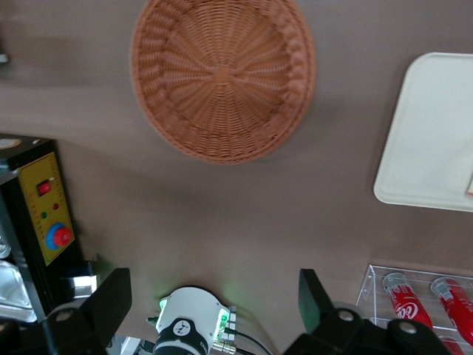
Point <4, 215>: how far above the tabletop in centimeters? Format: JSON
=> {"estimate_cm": 13.6}
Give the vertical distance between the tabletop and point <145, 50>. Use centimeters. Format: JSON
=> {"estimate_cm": 3.5}
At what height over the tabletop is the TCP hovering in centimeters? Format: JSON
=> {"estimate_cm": 39.7}
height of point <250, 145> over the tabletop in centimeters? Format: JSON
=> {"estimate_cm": 3.1}
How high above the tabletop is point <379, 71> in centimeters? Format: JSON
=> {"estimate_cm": 0.0}
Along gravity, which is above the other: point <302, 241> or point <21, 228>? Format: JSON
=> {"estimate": "point <21, 228>"}
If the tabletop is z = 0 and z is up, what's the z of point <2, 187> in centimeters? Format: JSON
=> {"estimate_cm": 13.7}
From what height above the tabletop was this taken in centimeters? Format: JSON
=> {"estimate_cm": 51.7}
